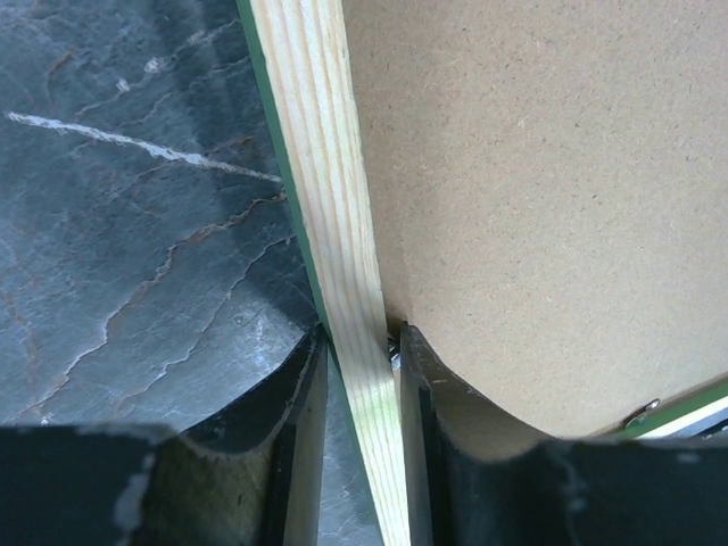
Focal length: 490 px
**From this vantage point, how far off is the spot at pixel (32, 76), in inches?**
3.6in

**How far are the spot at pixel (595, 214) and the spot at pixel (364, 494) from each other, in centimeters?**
15.7cm

